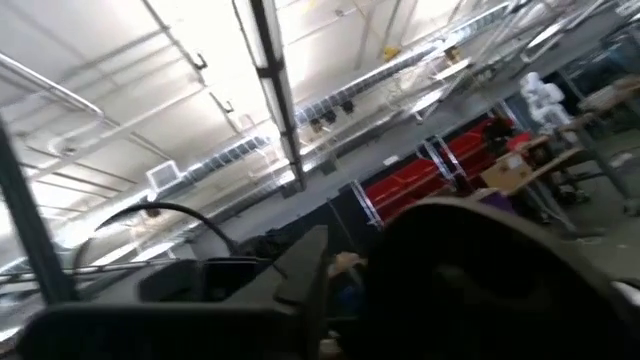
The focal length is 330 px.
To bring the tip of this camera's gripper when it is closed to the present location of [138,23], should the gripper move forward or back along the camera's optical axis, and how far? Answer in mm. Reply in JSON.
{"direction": "forward", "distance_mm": 2073}

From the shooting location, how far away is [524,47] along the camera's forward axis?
4584 mm

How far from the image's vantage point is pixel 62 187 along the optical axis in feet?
10.320

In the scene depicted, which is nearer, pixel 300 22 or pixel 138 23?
pixel 138 23

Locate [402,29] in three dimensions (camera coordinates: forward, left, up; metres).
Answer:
(3.535, -0.885, 1.674)

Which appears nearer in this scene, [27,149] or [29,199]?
[29,199]

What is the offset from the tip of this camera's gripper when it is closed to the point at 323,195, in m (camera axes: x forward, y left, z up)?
(4.556, -0.014, -0.173)

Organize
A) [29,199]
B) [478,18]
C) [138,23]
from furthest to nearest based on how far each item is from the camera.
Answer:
[478,18], [138,23], [29,199]

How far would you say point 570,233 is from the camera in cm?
320.4

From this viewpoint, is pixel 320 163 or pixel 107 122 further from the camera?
pixel 320 163

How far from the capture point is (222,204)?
442.3cm

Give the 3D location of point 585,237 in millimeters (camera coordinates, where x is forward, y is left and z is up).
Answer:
(2954, -2427, -509)

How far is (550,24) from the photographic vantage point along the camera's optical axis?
4374mm

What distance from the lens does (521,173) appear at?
2952mm

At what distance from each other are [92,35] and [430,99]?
418.0 cm

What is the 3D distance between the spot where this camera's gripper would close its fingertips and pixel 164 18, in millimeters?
2640

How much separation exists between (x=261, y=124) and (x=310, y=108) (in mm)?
592

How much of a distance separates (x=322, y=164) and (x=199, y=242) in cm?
207.6

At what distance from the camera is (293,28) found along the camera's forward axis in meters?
2.829

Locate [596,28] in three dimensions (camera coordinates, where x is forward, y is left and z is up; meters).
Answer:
(4.371, -3.733, 2.089)

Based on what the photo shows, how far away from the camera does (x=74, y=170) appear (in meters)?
3.068

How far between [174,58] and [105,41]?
0.480m

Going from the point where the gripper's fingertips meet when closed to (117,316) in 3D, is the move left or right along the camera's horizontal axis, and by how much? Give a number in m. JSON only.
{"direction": "left", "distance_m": 0.032}

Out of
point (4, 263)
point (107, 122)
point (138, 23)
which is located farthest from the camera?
point (4, 263)

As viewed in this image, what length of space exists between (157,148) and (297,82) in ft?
5.333

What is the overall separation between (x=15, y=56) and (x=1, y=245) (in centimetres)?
203.5

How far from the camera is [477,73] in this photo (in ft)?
15.831
